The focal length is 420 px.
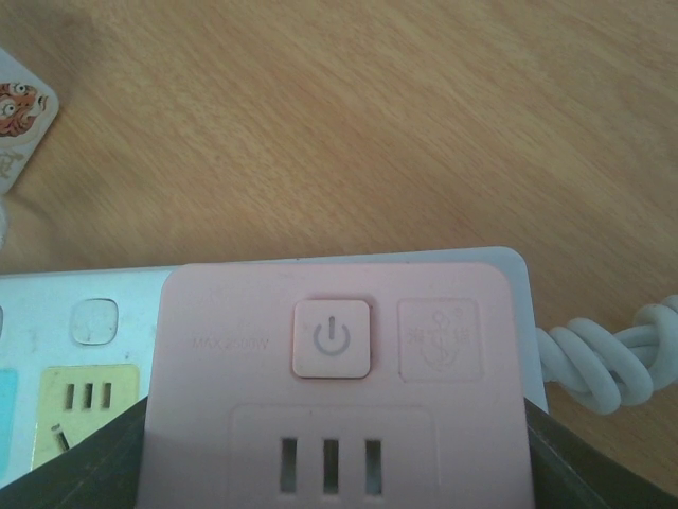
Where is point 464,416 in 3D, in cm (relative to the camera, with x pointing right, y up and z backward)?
(2.0, -2.5, -6.4)

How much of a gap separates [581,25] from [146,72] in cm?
20.1

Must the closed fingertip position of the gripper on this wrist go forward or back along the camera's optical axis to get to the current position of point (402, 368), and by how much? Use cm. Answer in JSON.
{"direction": "back", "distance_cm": 2.9}

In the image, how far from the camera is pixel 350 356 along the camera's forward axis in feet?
0.22

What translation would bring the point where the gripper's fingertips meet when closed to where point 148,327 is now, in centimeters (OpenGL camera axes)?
(-6.3, 0.9, -4.2)

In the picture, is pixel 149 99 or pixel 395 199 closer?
pixel 395 199

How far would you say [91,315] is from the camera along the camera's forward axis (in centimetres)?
13.9

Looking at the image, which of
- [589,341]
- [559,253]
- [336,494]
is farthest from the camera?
[559,253]

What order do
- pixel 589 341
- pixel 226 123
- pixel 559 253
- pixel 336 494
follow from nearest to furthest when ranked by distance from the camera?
pixel 336 494
pixel 589 341
pixel 559 253
pixel 226 123

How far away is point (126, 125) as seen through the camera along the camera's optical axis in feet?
0.62

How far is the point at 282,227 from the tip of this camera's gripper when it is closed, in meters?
0.09

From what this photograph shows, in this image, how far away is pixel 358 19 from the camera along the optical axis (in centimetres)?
19.4

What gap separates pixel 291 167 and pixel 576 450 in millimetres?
146

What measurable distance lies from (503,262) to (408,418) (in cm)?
8.4

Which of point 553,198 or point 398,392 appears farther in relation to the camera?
point 553,198

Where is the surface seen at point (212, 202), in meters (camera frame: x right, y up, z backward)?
(-0.053, 0.021, -0.178)

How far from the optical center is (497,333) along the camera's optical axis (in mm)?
68

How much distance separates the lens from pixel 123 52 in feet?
0.66

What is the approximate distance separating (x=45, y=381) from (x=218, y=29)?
167 millimetres

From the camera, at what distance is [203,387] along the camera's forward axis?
6.7 cm

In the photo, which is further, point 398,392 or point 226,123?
point 226,123

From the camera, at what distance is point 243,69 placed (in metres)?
0.19

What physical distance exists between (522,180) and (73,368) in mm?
180

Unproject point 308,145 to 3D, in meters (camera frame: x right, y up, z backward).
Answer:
(-0.012, 0.046, -0.181)

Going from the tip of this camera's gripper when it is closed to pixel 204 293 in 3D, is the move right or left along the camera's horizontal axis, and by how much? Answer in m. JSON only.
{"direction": "left", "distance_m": 0.023}

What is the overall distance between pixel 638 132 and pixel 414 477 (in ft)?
0.59

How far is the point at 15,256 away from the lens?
0.588ft
